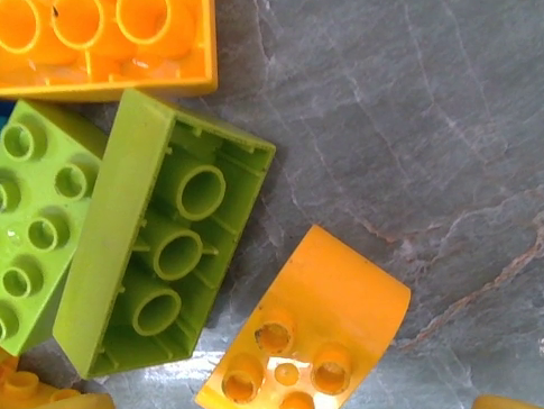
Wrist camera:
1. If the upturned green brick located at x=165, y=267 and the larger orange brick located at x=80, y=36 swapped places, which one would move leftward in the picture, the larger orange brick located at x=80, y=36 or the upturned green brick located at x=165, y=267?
the upturned green brick
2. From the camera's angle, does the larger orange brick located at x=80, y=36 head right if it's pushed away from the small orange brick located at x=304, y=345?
no
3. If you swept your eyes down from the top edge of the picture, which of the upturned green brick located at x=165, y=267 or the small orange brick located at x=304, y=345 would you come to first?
the upturned green brick
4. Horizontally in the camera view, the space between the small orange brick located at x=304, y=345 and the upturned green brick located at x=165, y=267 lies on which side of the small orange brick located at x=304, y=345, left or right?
left
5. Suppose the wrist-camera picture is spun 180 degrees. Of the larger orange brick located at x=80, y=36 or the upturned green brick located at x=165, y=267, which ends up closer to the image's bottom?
the larger orange brick
